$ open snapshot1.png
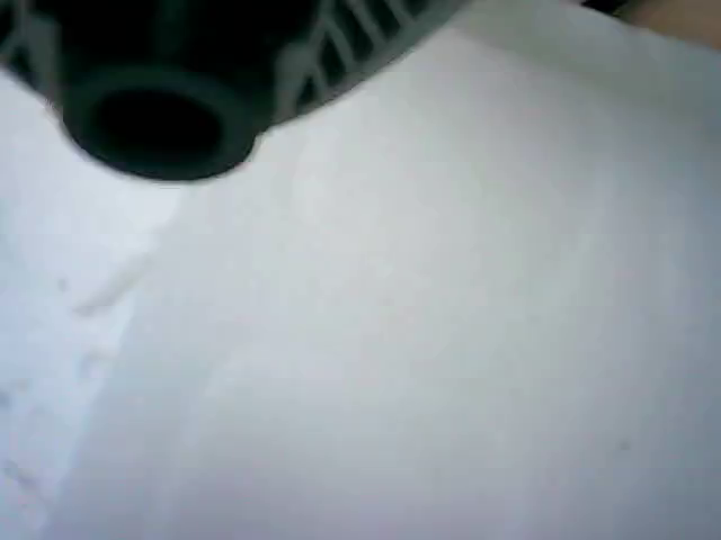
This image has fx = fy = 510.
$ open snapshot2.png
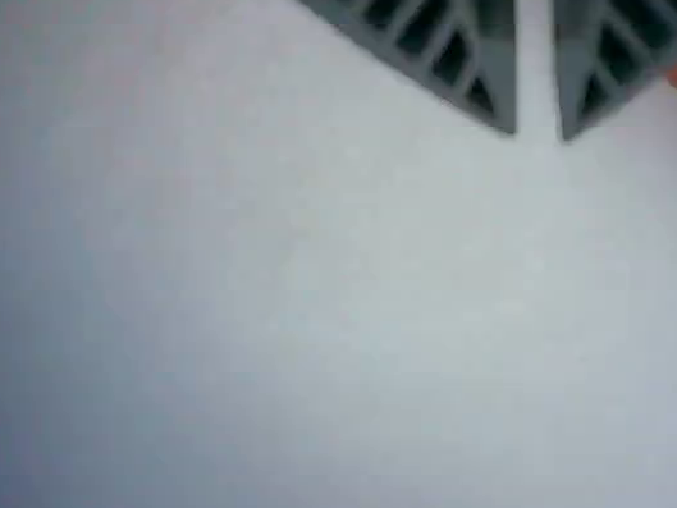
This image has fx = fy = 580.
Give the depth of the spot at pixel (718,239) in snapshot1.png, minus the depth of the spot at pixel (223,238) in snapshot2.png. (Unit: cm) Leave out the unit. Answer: 7.3
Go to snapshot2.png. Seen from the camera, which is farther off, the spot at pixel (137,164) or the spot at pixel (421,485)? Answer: spot at pixel (421,485)
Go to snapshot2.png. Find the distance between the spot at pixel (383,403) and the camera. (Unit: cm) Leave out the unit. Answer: 7.1
